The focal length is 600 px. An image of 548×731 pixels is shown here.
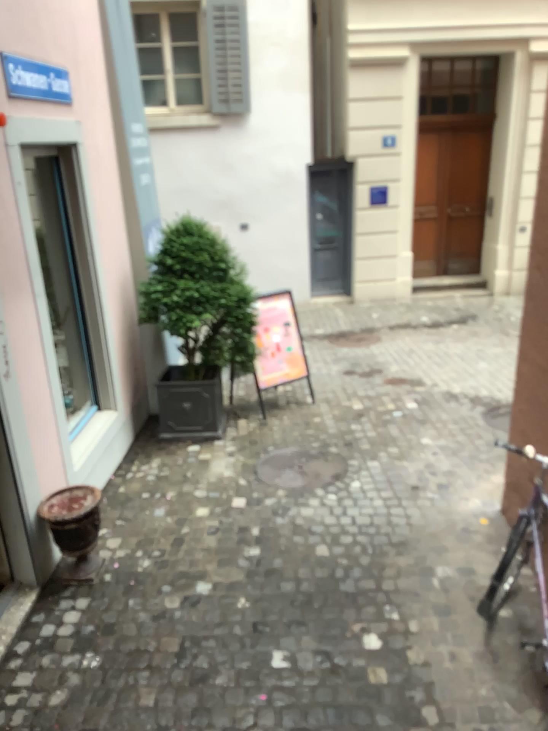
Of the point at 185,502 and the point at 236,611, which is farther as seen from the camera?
the point at 185,502

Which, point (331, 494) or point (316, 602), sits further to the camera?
point (331, 494)

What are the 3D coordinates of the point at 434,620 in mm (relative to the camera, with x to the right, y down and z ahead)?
(823, 1339, 3074)

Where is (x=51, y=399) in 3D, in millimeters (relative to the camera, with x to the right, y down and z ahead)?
(-1336, 255, 3631)

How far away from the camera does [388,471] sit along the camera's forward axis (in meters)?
4.50

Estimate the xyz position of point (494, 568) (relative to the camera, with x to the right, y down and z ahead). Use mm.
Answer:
(1223, 1166, 3330)

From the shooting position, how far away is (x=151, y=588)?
3.40m

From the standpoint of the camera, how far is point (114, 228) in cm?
488

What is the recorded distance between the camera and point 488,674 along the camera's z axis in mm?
2744

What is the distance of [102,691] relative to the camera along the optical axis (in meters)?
2.76

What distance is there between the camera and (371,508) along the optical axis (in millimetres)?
4027

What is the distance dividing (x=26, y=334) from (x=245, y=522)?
1.80 meters

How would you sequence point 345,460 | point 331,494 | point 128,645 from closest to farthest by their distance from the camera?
point 128,645
point 331,494
point 345,460

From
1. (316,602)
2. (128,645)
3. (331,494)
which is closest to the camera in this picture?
(128,645)

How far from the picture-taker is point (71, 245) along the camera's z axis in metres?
4.39

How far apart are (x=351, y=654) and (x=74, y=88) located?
3878 mm

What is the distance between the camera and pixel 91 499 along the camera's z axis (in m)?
3.45

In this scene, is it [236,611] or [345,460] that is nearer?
[236,611]

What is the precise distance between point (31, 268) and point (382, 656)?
2.72 m

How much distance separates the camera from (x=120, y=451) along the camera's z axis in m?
4.86

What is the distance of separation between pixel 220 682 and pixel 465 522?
6.09 feet

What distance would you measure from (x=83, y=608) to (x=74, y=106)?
10.5 feet

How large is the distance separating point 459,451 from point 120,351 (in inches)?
112
